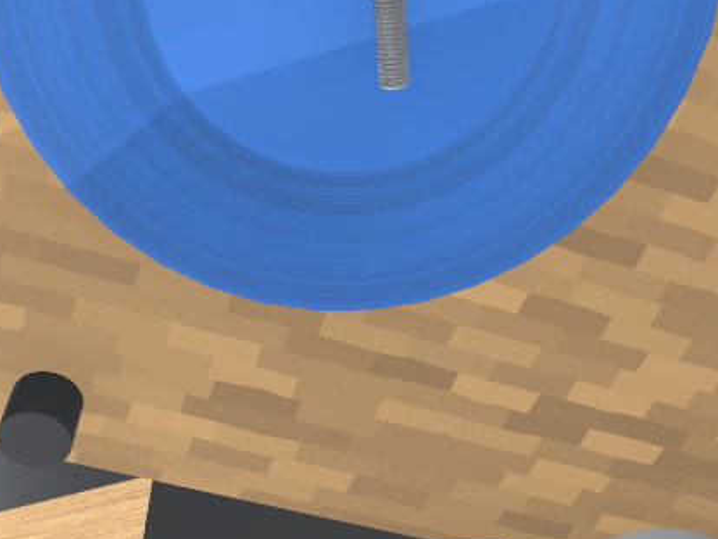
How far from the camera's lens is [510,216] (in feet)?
1.126

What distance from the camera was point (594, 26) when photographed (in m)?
0.316

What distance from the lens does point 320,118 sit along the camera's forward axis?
33.1cm

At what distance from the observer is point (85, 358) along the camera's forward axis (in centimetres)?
38.1

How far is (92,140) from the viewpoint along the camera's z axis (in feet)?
1.043

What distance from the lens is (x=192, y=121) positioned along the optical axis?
0.327 metres

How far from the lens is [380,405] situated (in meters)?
0.403

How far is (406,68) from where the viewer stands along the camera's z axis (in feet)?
1.014
